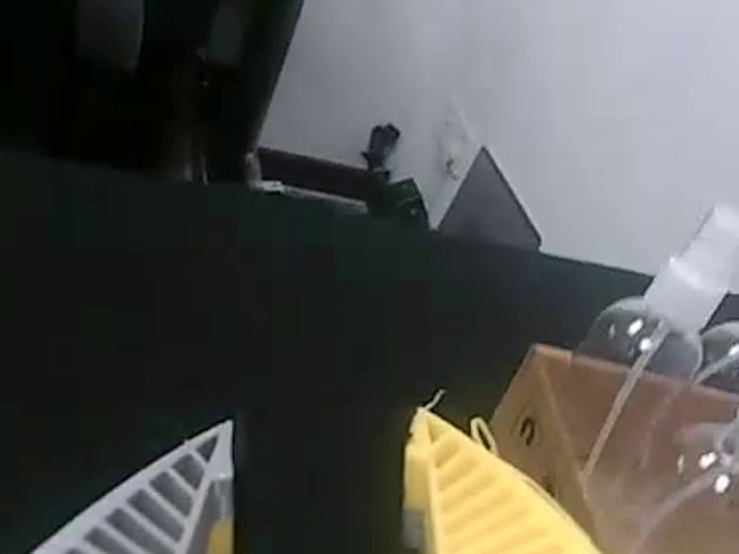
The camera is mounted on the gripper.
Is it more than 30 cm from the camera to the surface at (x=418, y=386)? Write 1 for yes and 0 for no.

1

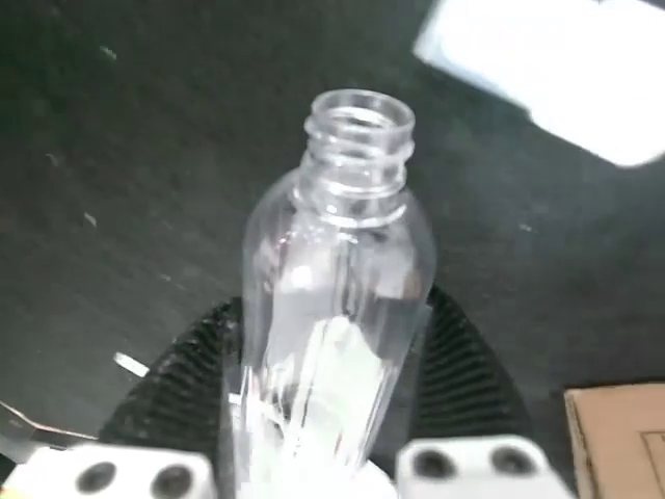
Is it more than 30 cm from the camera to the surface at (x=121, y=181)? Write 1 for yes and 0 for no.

0

